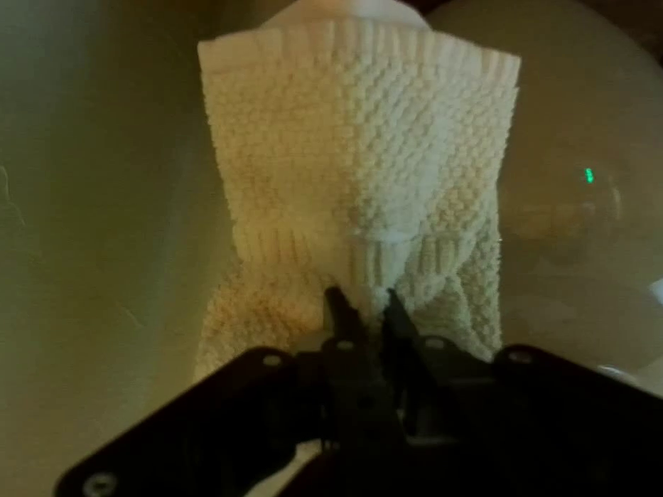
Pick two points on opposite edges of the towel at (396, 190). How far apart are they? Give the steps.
True span ~ 8.8 cm
Edges: (224, 189), (497, 191)
Span in the image = sqrt((497 - 224)**2 + (191 - 189)**2) = 273 px
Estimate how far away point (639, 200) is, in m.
0.248
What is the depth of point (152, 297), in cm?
49.8
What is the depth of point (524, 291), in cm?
25.7
